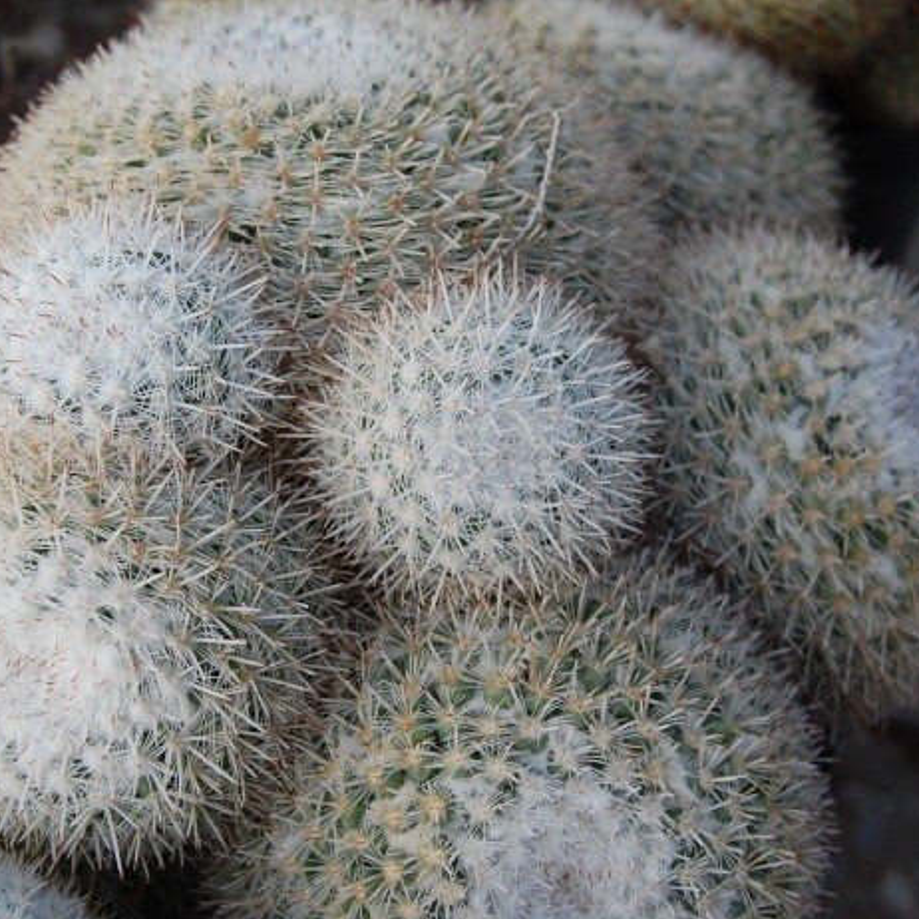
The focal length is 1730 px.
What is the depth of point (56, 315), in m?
0.28
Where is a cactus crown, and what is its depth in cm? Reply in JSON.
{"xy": [343, 152], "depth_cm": 30.6}
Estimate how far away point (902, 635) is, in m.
0.33
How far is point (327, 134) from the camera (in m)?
0.31
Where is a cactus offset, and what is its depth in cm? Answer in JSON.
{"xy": [94, 647], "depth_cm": 26.9}
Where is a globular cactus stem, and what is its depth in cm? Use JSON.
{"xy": [832, 456], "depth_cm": 32.0}
